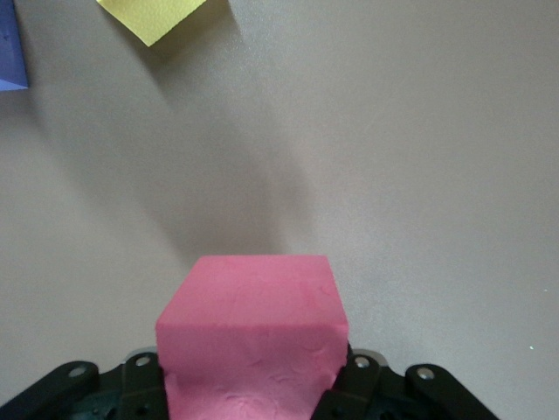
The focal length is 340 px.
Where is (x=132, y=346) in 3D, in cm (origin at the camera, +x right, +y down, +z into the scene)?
(-10.6, 9.4, 23.8)

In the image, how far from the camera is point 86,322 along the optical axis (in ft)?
0.772

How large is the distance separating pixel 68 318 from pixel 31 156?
4.43 inches

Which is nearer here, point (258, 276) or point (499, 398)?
point (258, 276)

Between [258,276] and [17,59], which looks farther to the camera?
[17,59]

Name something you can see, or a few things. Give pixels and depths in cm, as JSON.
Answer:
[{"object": "red block", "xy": [253, 341], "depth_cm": 10.4}]

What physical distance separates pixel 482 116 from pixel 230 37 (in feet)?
0.554

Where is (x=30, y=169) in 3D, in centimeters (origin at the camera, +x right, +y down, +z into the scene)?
(-16.5, -2.9, 22.0)

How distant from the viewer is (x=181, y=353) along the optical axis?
106 millimetres

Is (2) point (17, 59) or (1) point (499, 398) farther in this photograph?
(1) point (499, 398)

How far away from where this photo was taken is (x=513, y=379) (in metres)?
0.244

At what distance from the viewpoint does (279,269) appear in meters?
0.144

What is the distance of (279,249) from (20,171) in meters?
0.177

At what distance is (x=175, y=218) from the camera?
225 millimetres

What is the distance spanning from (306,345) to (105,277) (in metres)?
0.181

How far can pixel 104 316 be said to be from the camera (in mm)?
235

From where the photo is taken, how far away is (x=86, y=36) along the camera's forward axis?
0.208m

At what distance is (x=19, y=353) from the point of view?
239mm
